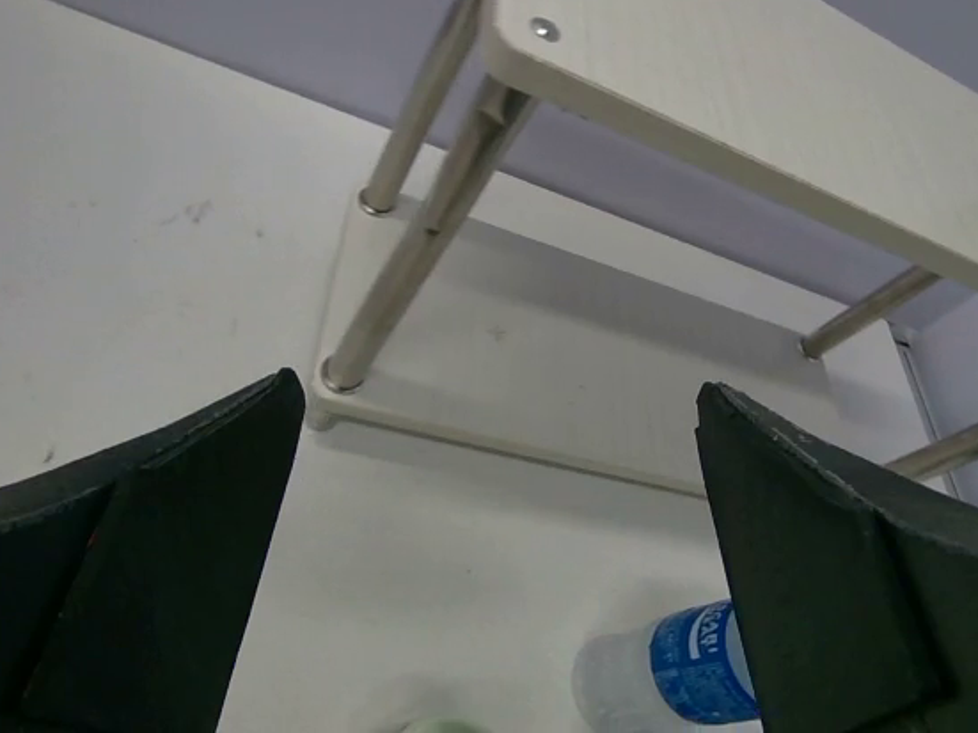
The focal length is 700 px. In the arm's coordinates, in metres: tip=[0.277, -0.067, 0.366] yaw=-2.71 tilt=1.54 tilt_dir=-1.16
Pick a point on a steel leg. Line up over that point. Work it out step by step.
Steel leg: at (442, 63)
Going straight down, the gripper lands at: (231, 668)
Offset right in the picture: about 0.013 m
Offset up in the picture: about 0.311 m
Picture right, in the arm's axes = (cos(yaw), sin(yaw)) = (cos(-2.71), sin(-2.71)) = (-0.908, -0.418)
Picture up, in the arm's axes = (-sin(yaw), cos(yaw)) = (0.418, -0.908)
Move = offset right * picture right + offset up * picture up = 0.013 * (-0.908, -0.418) + 0.311 * (0.418, -0.908) = (0.118, -0.288) m
Goal = tip + move = (0.277, -0.067) + (0.118, -0.288) = (0.395, -0.355) m
Distance to move = sqrt(0.118^2 + (-0.288)^2) = 0.311 m
Already lined up (within 0.02 m)? 0.311 >= 0.02, so no
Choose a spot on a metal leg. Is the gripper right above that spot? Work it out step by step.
Metal leg: at (501, 110)
Going straight down, the gripper lands at: (231, 668)
Offset right in the picture: about 0.015 m
Offset up in the picture: about 0.152 m
Picture right, in the arm's axes = (cos(yaw), sin(yaw)) = (cos(-2.71), sin(-2.71)) = (-0.908, -0.418)
Picture up, in the arm's axes = (-sin(yaw), cos(yaw)) = (0.418, -0.908)
Move = offset right * picture right + offset up * picture up = 0.015 * (-0.908, -0.418) + 0.152 * (0.418, -0.908) = (0.050, -0.144) m
Goal = tip + move = (0.277, -0.067) + (0.050, -0.144) = (0.327, -0.211) m
Distance to move = sqrt(0.050^2 + (-0.144)^2) = 0.152 m
Lined up (within 0.02 m)? 0.152 >= 0.02, so no
